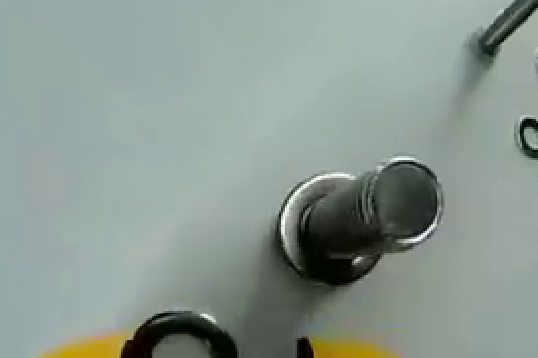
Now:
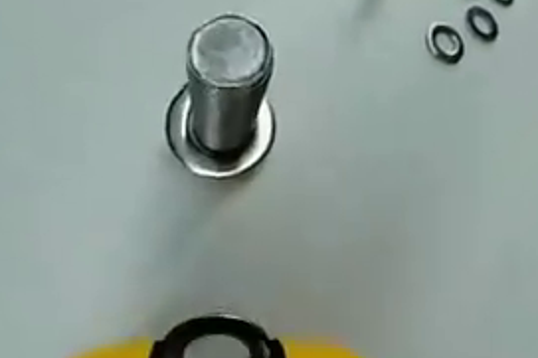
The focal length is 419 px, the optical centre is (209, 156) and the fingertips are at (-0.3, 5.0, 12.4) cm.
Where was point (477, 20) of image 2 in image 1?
out of view
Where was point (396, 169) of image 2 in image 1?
[482, 266]
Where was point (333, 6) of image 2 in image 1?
[421, 88]
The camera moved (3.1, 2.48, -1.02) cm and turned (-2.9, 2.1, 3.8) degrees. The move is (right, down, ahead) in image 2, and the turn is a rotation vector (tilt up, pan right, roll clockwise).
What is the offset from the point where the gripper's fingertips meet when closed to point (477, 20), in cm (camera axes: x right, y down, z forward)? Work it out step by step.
Match in image 1: out of view, so can't triangulate
Depth by eye ≈ 16.4 cm
Right of the camera ≈ 12.9 cm
Down from the camera ≈ -6.5 cm
From the fingertips = (right, down, depth) - fingertips = (12.9, -6.5, 16.4) - (-0.3, 5.0, 12.4) = (13.2, -11.5, 4.0) cm
Between the fingers? no
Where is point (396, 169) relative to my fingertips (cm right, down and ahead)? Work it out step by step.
Match in image 1: (482, 266)
Lens distortion: too large to triangulate
Depth by eye ≈ 14.9 cm
Right of the camera ≈ 7.2 cm
Down from the camera ≈ 0.5 cm
From the fingertips = (right, down, depth) - fingertips = (7.2, 0.5, 14.9) - (-0.3, 5.0, 12.4) = (7.5, -4.5, 2.5) cm
Between the fingers? no
